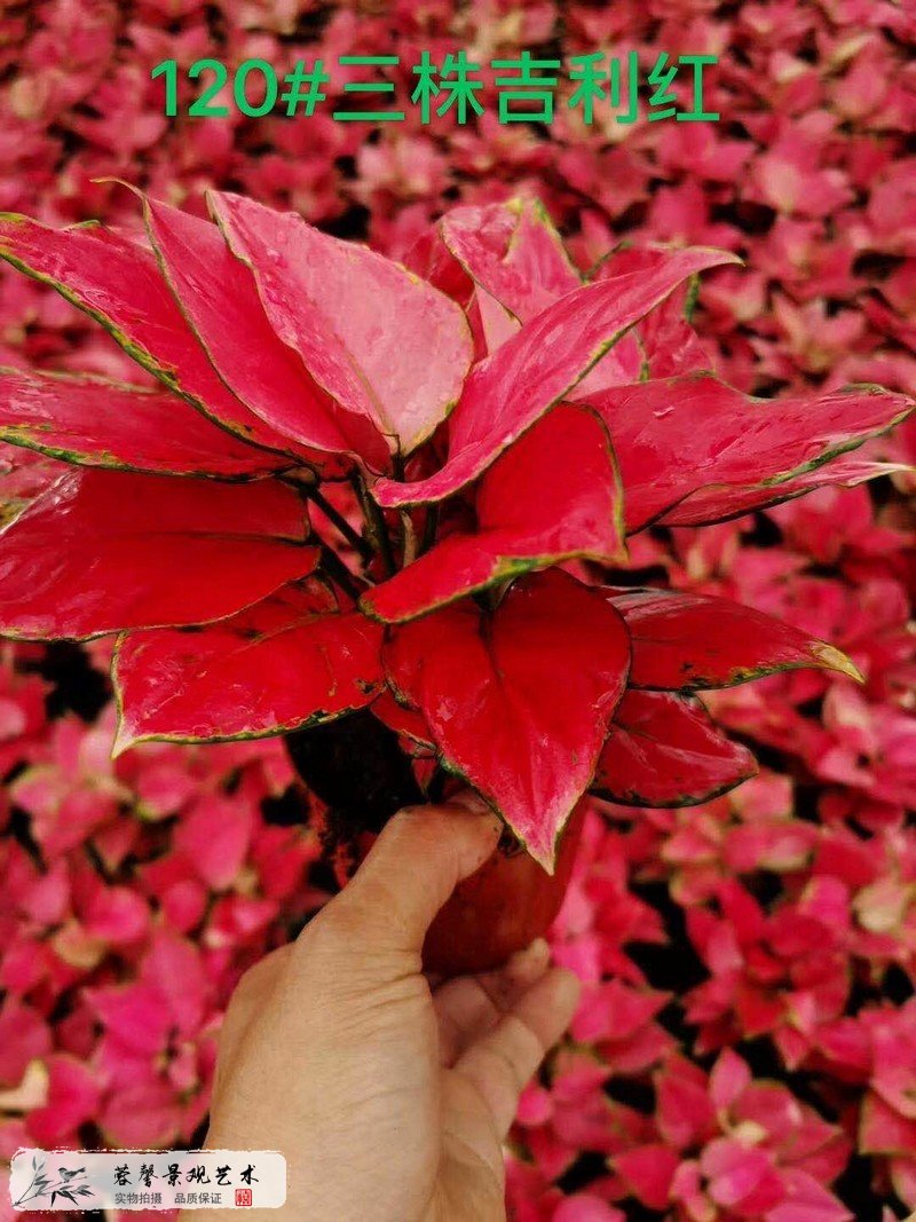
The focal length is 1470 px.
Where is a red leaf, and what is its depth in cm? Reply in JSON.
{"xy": [542, 370], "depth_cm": 46.6}
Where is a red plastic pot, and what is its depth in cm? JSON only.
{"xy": [491, 904], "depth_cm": 66.1}
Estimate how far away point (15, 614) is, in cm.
50.3
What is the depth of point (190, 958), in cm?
79.6
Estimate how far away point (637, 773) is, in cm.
59.4
